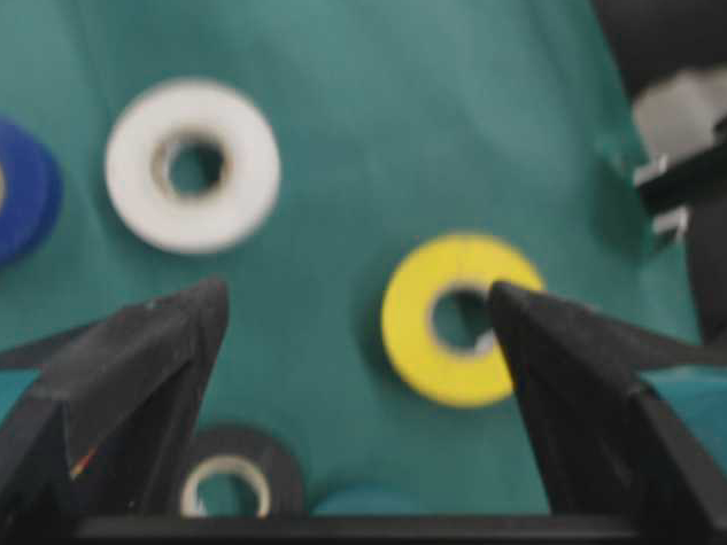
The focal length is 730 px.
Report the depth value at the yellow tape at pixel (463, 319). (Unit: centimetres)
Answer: 34.4 cm
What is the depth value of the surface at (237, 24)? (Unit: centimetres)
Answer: 35.7 cm
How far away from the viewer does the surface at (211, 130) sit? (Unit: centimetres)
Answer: 33.2 cm
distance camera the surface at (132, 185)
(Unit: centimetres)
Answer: 32.8 cm
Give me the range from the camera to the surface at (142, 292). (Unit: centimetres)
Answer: 34.1 cm
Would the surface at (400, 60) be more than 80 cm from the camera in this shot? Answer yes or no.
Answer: No
